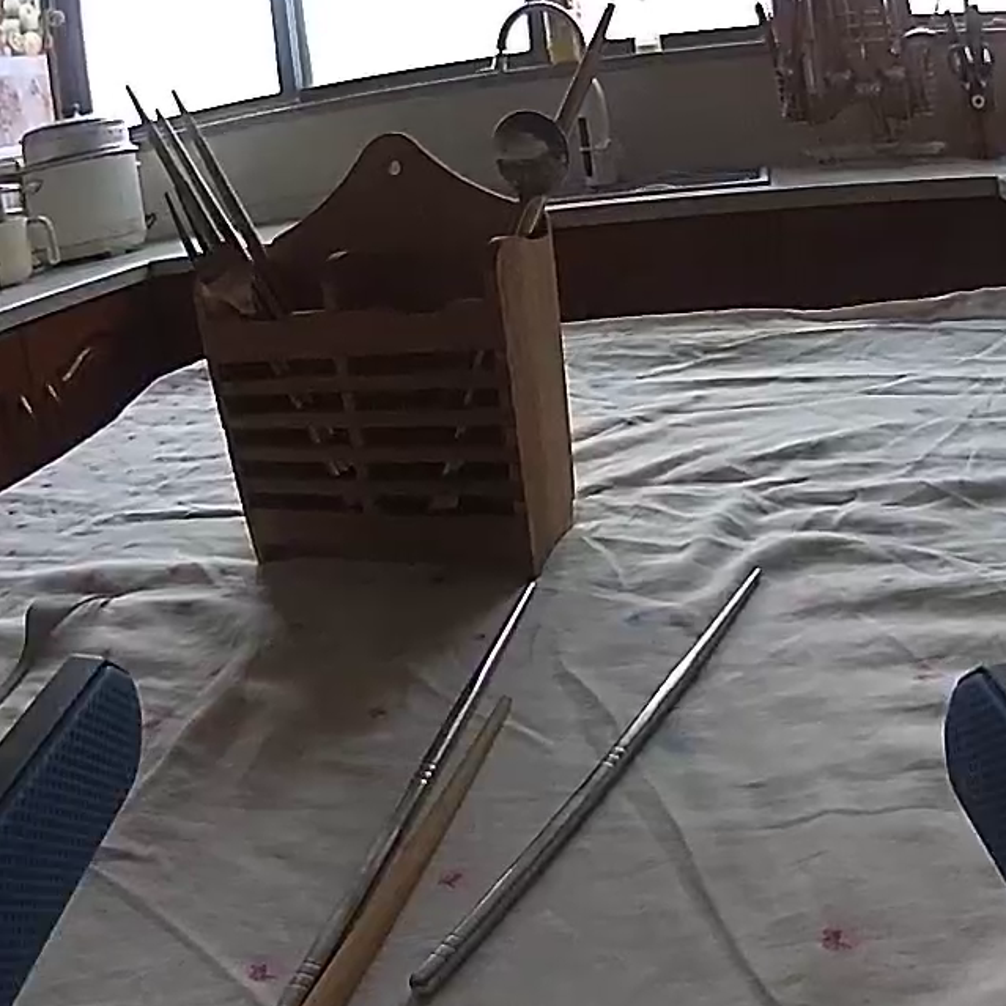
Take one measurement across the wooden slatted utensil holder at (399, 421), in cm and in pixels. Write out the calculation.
True span ≈ 18.8 cm
Edge pixels: (363, 152), (401, 559)
Span in pixels = sqrt((401 - 363)^2 + (559 - 152)^2) = 409 px
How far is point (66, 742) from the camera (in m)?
0.087
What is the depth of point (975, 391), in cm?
53.5
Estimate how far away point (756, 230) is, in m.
1.390
